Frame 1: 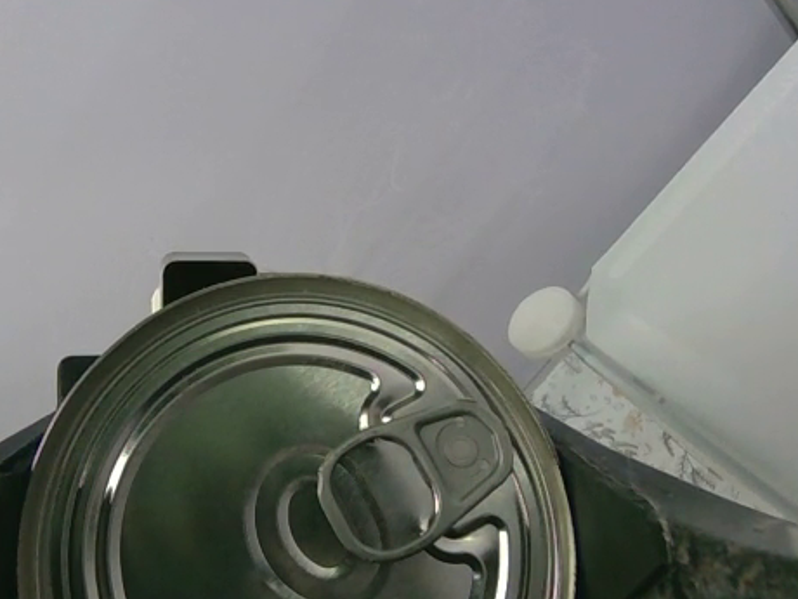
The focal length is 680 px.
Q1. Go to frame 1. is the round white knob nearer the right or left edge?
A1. Right.

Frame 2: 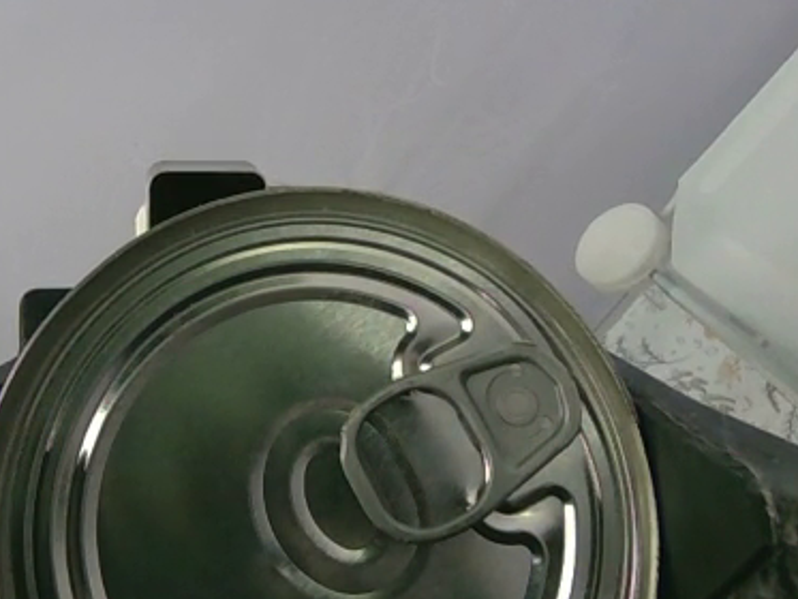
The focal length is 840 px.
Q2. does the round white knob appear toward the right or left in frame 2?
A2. Right.

